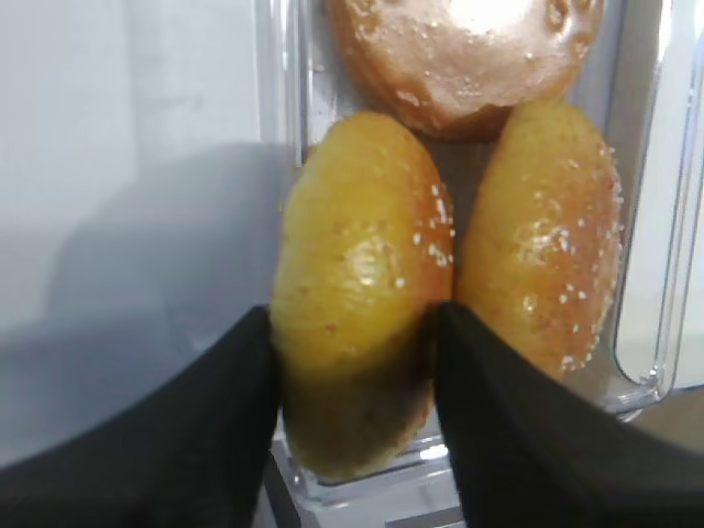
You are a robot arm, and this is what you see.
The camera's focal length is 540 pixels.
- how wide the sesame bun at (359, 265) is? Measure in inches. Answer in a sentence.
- Width-wise, the sesame bun at (359, 265) comes in at 1.3 inches.
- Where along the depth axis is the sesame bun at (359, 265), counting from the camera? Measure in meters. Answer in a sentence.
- The sesame bun at (359, 265) has a depth from the camera of 0.104 meters.
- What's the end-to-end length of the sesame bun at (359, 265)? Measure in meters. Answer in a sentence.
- At full length, the sesame bun at (359, 265) measures close to 0.085 meters.
